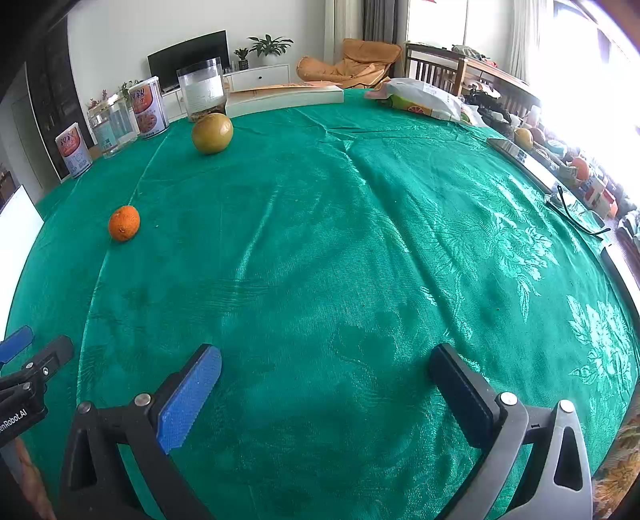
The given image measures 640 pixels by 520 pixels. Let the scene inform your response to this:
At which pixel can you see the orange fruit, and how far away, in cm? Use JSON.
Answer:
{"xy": [124, 223], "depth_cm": 15.2}

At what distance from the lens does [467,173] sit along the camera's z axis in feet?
0.708

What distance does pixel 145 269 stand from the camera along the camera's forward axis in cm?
14.4

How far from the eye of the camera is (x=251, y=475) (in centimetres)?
7.7

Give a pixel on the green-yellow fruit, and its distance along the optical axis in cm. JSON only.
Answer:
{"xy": [212, 133], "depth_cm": 21.7}

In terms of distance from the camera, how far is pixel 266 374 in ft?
0.350

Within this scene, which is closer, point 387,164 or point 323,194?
point 323,194

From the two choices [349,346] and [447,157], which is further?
[447,157]

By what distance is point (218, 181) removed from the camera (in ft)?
0.670

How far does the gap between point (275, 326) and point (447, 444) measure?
10.3cm

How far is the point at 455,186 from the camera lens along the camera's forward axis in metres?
0.198

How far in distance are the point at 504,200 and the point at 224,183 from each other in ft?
0.890

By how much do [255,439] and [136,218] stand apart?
0.194 m

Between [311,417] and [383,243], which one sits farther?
[383,243]

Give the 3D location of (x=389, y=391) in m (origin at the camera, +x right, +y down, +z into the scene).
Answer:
(0.030, 0.053, 0.101)

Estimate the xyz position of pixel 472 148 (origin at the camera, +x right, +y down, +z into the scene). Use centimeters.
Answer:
(20.8, -17.8, 26.5)

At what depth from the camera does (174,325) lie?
12.0cm

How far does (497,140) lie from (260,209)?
1.270 feet

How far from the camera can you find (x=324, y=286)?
135mm
